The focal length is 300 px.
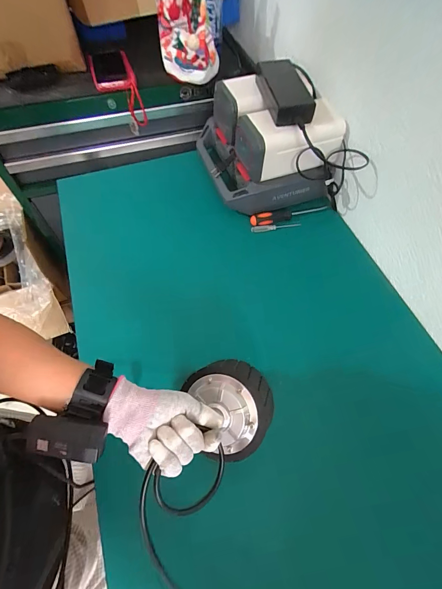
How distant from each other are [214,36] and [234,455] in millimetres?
903

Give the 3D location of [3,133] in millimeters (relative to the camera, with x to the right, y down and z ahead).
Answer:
(-482, -358, 662)

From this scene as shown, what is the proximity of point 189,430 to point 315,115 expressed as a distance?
58.4cm

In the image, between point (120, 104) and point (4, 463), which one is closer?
point (4, 463)

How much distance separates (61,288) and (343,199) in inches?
36.91

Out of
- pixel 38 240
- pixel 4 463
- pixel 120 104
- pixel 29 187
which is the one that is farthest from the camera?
pixel 38 240

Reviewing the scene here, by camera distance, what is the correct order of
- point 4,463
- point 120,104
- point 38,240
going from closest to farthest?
point 4,463 → point 120,104 → point 38,240

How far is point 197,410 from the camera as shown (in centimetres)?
33.9

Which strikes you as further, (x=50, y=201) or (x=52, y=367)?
(x=50, y=201)

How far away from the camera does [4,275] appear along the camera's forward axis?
3.487 ft

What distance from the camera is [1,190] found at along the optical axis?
1.020 meters

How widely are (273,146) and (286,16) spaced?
449 mm

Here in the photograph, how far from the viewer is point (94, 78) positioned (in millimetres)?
656

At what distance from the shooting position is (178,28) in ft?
2.111

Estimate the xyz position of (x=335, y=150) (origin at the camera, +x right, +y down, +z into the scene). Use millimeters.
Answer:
(237, -299, 617)

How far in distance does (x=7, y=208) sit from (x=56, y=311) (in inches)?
17.09

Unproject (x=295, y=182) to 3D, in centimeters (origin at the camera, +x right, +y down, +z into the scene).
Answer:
(15.9, -23.8, 63.1)

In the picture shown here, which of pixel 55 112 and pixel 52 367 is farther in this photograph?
pixel 55 112

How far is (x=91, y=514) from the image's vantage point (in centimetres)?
80.3

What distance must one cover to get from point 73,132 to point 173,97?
25.6cm

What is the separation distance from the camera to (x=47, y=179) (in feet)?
2.636

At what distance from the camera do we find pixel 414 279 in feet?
1.805

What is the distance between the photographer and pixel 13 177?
77.2 centimetres
